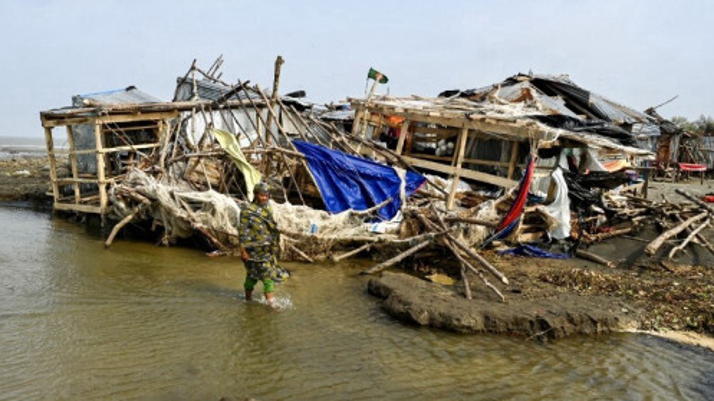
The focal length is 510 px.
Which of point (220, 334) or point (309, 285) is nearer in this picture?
point (220, 334)

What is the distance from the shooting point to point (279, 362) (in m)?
5.52

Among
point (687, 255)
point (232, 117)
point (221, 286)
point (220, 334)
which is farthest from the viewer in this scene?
point (232, 117)

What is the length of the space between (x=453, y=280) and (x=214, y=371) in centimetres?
503

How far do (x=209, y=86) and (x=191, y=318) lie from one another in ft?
37.2

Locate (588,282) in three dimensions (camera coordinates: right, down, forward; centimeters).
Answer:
(396, 140, 907)

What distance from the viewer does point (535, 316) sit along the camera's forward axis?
697 centimetres

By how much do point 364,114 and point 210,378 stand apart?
967 centimetres

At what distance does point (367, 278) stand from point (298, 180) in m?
3.76

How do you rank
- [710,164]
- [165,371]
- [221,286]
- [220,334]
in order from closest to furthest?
1. [165,371]
2. [220,334]
3. [221,286]
4. [710,164]

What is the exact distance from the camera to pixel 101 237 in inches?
459

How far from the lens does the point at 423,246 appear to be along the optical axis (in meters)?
9.60

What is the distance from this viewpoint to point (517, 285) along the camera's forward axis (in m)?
8.63

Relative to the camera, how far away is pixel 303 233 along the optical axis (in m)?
9.81

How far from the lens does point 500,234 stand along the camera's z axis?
1109 cm

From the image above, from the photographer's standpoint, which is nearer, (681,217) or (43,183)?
(681,217)

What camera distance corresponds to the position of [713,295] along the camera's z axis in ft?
27.7

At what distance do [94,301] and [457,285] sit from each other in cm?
551

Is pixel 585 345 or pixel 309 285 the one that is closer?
pixel 585 345

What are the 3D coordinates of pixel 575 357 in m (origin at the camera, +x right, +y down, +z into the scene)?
(2.61, 1.87, 6.35)

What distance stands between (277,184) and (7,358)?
292 inches

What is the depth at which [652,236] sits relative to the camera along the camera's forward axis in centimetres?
1190

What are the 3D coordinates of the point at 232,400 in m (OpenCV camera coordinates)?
(-1.09, 1.74, 4.49)
